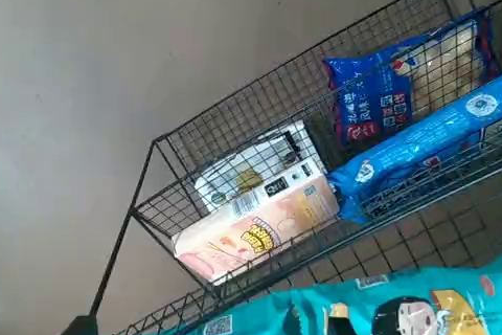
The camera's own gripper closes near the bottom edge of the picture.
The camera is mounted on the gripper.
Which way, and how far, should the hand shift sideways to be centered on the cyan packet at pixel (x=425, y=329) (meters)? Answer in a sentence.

The horizontal offset in the image from the tool tip to the cyan packet at pixel (x=425, y=329) is 0.088 m to the right.

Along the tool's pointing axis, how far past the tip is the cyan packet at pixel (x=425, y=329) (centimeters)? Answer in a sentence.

Moving straight along its axis, the tool tip reaches the level of the cyan packet at pixel (x=425, y=329) after 1.5 cm.

